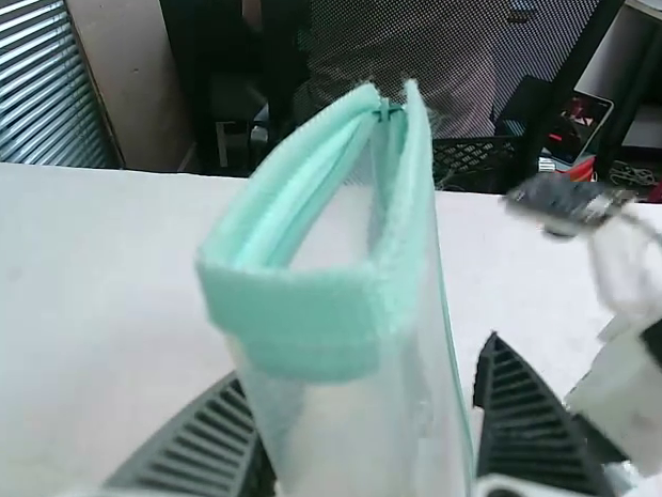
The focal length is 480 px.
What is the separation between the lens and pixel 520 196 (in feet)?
0.699

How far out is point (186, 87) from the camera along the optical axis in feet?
4.720

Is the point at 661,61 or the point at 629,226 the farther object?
the point at 661,61

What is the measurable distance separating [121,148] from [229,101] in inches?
25.09

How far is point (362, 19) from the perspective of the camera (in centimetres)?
82.5

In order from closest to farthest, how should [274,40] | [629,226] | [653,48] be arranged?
[629,226]
[274,40]
[653,48]

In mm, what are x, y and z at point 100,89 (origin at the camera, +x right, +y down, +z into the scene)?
(-470, -325, 991)

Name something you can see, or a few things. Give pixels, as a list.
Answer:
- pouch (310, 313)

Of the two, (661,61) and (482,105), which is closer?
(482,105)

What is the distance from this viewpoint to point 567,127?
4.788 ft

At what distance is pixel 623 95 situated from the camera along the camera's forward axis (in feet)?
8.018

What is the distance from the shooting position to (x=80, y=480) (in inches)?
9.82

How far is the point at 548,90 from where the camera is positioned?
74.5 centimetres

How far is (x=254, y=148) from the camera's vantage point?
83.5 cm

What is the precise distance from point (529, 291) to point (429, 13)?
1.875 feet

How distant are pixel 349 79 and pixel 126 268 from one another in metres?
0.649

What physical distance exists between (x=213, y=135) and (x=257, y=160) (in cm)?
90.2

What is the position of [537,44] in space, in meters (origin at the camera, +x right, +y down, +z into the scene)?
(0.323, -0.319, 0.759)
